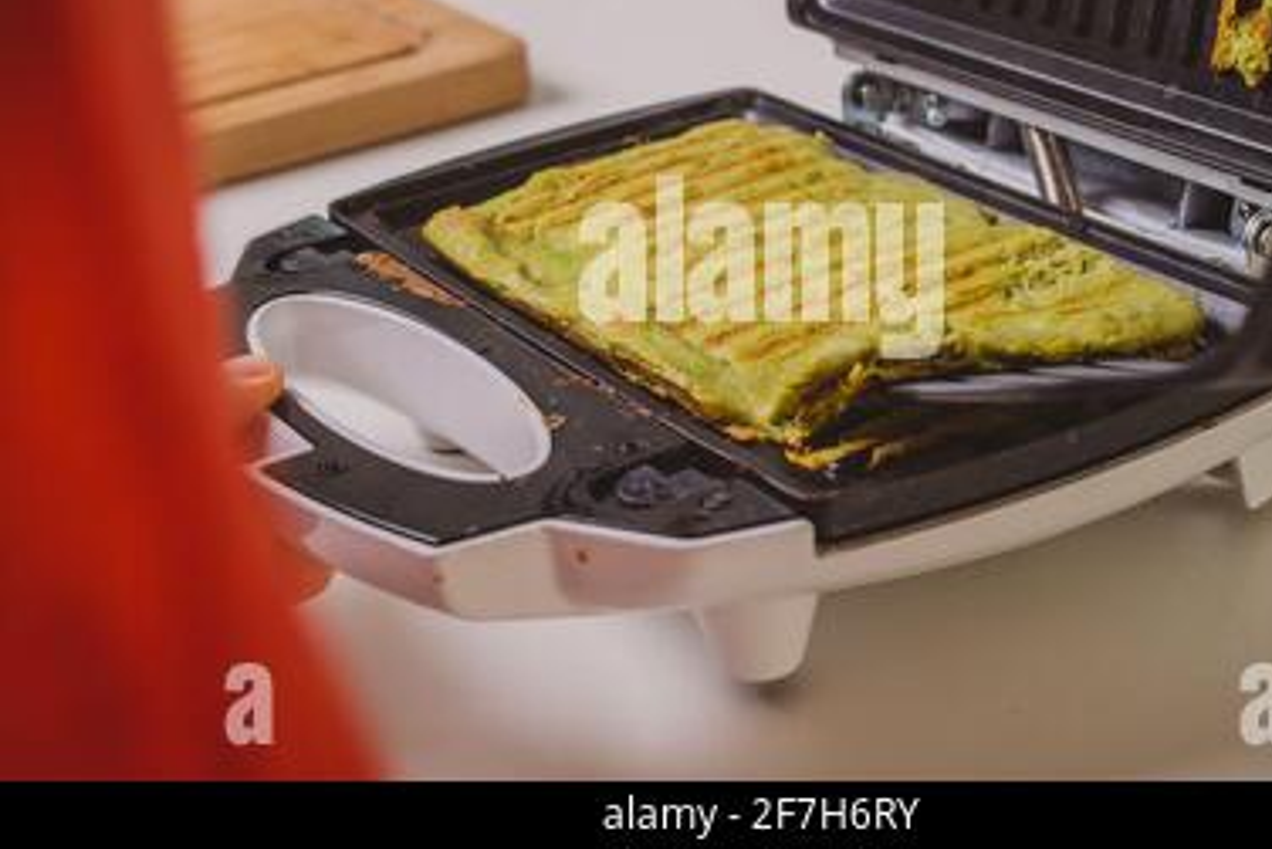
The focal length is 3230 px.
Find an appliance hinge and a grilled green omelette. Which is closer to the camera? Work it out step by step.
Appliance hinge: at (1070, 174), depth ≈ 86.3 cm
Grilled green omelette: at (803, 353), depth ≈ 73.2 cm
Compare the depths: 73.2 < 86.3
Closer to the camera: grilled green omelette
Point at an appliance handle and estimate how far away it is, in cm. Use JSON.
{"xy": [394, 390], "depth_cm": 78.9}
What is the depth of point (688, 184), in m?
0.823
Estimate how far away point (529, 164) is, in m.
0.861
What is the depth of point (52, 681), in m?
0.473
